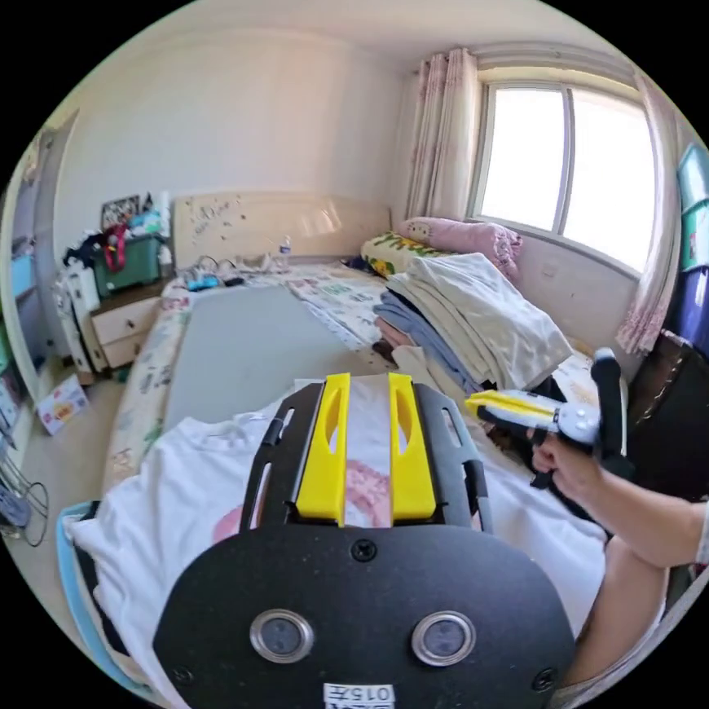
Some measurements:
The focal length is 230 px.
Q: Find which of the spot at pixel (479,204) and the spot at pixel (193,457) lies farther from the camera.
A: The spot at pixel (479,204)
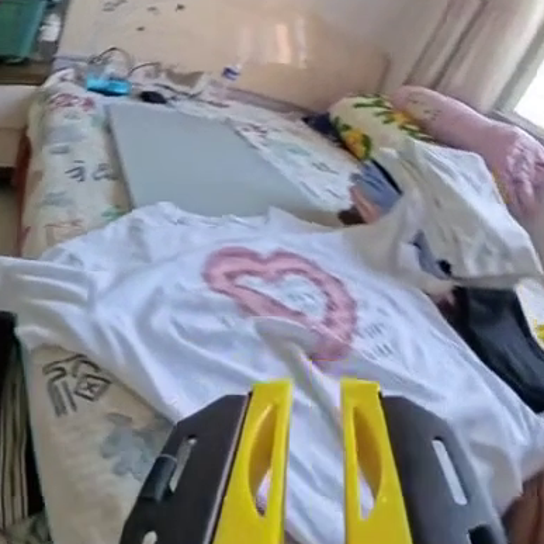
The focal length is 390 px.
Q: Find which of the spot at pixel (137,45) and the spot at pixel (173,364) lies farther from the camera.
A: The spot at pixel (137,45)
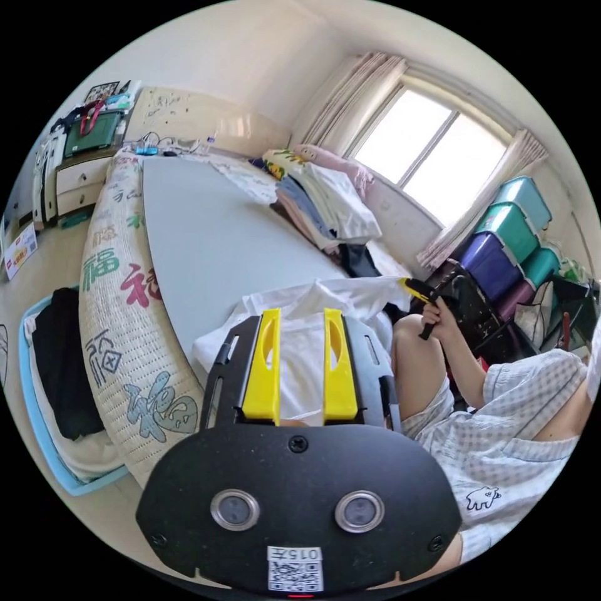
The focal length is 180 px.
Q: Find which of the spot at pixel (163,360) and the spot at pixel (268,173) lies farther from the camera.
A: The spot at pixel (268,173)
